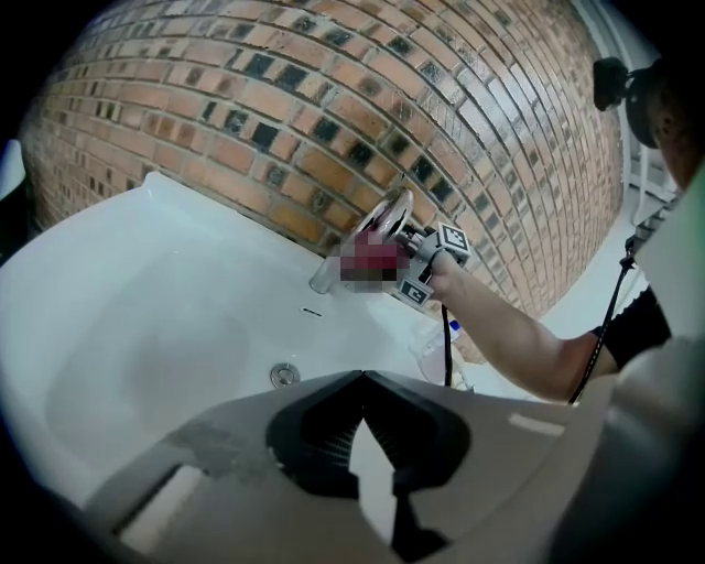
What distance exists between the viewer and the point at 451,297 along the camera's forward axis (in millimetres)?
248

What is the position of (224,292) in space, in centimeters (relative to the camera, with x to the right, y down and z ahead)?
(-25.5, 1.3, 27.4)

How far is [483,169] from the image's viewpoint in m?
0.284

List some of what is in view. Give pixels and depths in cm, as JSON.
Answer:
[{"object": "drain", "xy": [284, 376], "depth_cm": 30.8}, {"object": "faucet", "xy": [388, 217], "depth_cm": 16.9}]

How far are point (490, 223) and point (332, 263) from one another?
436 mm

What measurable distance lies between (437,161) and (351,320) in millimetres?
407

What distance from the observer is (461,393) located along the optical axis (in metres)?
0.064

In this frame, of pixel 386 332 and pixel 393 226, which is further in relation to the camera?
pixel 386 332

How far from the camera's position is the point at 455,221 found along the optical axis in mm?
363

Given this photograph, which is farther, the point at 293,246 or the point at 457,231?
the point at 293,246

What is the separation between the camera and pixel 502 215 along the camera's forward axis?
0.351m

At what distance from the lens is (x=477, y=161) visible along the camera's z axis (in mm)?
274

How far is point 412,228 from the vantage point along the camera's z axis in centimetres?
28.8

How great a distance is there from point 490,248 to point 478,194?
0.178m

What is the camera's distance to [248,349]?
28.5 centimetres

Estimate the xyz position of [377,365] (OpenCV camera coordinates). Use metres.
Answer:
(0.056, 0.204, 0.399)

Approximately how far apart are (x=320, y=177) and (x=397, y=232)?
229 millimetres

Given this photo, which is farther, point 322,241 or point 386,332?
point 386,332
